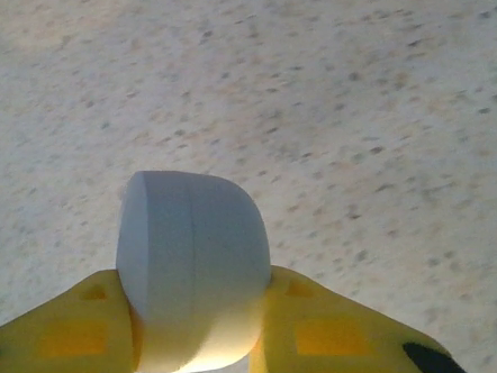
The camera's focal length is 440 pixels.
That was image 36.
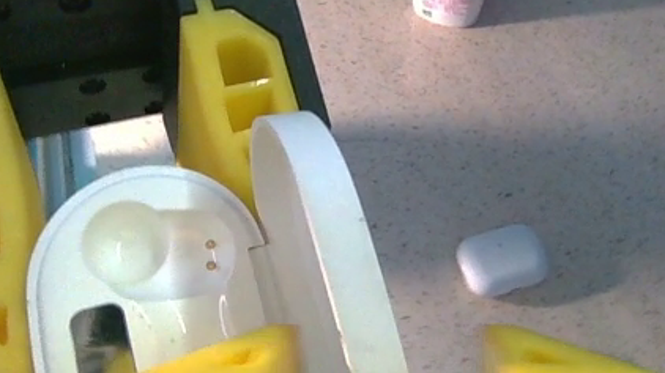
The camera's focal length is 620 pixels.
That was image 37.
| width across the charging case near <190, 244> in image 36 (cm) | 3 |
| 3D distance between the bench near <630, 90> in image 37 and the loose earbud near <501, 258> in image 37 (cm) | 22 |
